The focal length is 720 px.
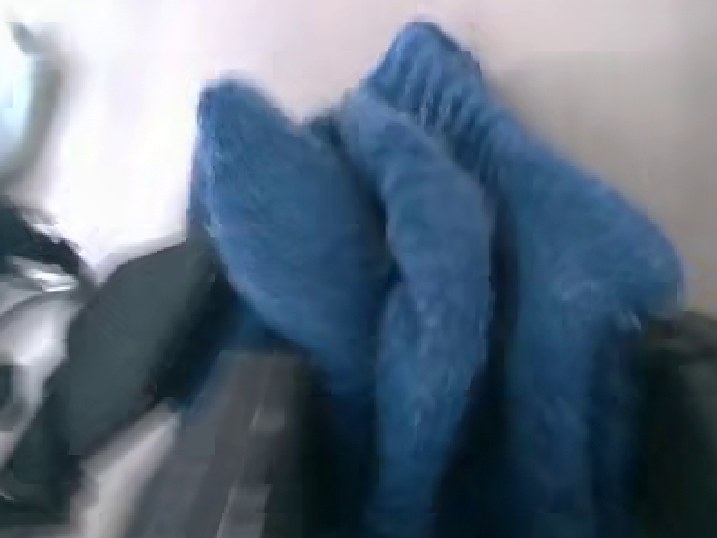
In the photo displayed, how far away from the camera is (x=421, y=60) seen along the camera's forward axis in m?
0.11

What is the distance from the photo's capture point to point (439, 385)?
0.07m

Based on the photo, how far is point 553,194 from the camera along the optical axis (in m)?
0.08

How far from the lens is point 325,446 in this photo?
0.08m

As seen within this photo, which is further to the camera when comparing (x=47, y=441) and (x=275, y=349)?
(x=47, y=441)

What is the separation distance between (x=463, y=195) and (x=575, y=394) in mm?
26

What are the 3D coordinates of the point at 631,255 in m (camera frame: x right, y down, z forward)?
(0.030, -0.001, 0.077)

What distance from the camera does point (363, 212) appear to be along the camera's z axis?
0.285 ft

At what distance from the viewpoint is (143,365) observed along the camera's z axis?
12.4cm

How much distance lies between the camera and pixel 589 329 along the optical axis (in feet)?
0.24

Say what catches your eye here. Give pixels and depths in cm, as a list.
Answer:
- blue sock (454, 360): 7.3 cm

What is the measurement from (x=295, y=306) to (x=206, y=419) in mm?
19

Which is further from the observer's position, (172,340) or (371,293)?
(172,340)

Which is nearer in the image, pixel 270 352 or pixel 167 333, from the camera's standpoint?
pixel 270 352

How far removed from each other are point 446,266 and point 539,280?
11 millimetres

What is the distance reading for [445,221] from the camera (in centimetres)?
7.9

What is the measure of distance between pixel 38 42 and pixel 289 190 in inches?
10.35

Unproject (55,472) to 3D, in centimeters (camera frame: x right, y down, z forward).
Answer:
(-5.9, 3.9, 14.2)
